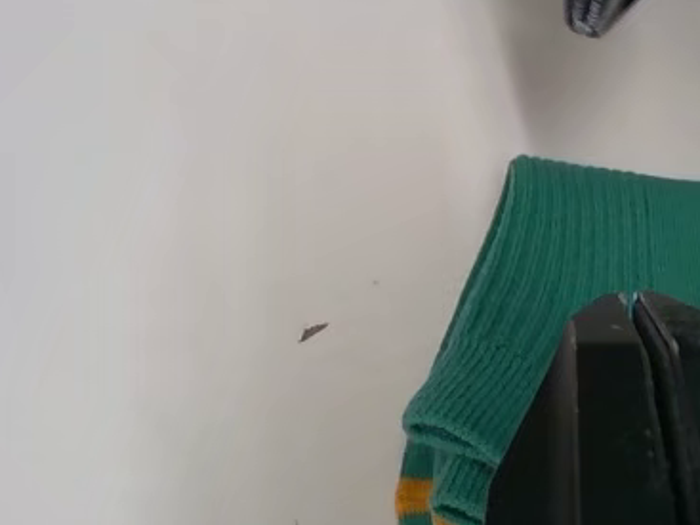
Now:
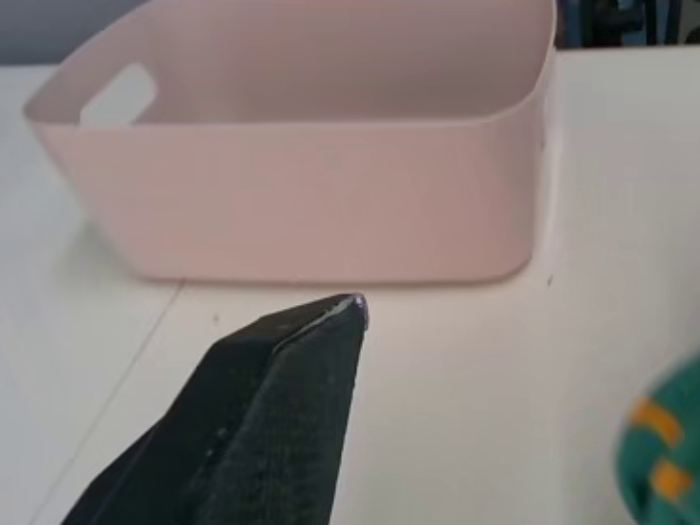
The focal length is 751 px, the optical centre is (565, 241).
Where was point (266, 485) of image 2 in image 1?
on the gripper
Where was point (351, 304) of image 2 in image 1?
on the gripper
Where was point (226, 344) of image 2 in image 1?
on the gripper
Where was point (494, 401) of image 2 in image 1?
out of view
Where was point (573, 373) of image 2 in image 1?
out of view
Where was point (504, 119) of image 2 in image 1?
out of view
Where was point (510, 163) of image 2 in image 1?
out of view
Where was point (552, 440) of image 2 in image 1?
out of view
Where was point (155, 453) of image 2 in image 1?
on the gripper
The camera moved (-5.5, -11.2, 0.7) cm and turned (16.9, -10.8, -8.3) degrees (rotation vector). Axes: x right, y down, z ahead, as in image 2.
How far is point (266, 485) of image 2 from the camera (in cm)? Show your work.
Match in image 1: it moves with the camera, so can't triangulate
Depth ≈ 6.8 cm
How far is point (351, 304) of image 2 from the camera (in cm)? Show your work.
Match in image 1: it moves with the camera, so can't triangulate
Depth ≈ 9.4 cm
